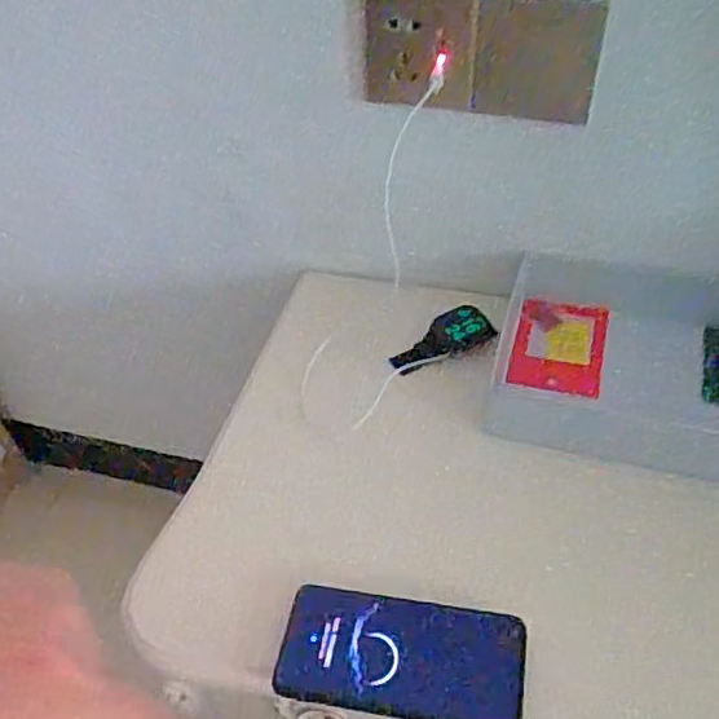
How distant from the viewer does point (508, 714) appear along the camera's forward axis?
0.43 meters

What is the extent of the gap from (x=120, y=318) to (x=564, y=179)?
469mm

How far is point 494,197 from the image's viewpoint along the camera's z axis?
60.7cm

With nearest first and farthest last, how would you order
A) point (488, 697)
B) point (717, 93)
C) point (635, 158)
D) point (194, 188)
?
point (488, 697) → point (717, 93) → point (635, 158) → point (194, 188)

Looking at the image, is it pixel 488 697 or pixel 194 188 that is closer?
pixel 488 697

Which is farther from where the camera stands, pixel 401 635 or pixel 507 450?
pixel 507 450

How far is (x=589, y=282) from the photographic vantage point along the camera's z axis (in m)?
0.64

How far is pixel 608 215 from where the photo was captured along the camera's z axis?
59.5cm

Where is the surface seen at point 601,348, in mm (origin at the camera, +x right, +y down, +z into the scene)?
(201, -9, 624)

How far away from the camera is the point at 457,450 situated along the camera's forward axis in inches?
23.26

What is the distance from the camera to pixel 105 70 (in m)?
0.50

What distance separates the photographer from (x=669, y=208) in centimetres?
57.9

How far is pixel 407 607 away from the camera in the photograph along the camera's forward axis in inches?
18.39

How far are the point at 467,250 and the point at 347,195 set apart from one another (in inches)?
4.43

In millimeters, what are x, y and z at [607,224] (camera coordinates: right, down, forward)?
(197, -108, 599)

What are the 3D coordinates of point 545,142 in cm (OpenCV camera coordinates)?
(13.7, -16.0, 55.7)

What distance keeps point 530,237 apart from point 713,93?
0.567ft

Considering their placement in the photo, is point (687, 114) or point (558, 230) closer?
point (687, 114)

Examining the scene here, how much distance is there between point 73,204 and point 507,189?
1.200 feet

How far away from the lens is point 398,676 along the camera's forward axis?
440 mm

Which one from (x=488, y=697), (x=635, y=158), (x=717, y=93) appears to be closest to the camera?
(x=488, y=697)

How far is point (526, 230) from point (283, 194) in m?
0.20

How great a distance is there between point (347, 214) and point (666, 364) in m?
0.30
